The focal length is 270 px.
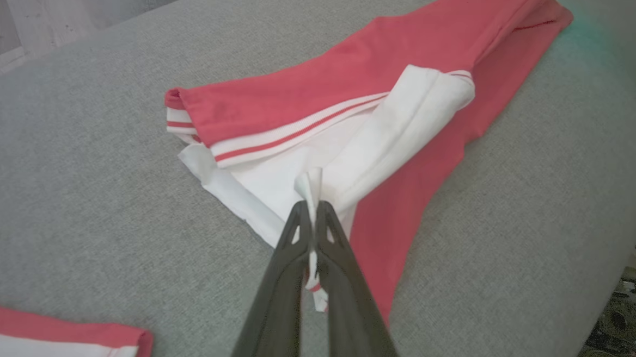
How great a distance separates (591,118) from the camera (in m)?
0.24

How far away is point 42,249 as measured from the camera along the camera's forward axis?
0.15 meters

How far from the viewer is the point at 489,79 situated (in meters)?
0.24

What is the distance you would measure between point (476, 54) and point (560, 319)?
208 millimetres

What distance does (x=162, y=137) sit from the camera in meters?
0.19

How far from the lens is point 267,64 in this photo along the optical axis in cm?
23.0

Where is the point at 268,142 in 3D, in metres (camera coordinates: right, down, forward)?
(-0.033, -0.024, 0.174)

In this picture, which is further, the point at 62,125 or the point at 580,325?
the point at 62,125

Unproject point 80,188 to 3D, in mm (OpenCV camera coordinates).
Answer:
(-159, 6, 169)

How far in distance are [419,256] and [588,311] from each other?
12.5 cm

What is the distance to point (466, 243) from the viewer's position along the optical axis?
0.582 feet

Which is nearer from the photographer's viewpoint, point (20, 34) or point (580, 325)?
point (580, 325)

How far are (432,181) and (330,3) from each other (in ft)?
0.71

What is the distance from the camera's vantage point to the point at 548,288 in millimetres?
173

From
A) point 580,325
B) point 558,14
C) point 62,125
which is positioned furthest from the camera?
point 558,14

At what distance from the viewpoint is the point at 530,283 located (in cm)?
17.2

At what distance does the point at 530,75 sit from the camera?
253 mm

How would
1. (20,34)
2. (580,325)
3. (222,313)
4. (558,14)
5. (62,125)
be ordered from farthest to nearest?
(20,34) > (558,14) > (62,125) > (580,325) > (222,313)

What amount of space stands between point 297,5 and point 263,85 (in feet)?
0.45

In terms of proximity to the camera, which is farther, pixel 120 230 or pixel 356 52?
pixel 356 52

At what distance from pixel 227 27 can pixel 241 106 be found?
4.84 inches

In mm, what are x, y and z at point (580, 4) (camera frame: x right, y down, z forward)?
(340, -227, 336)

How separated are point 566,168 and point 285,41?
26.2 cm
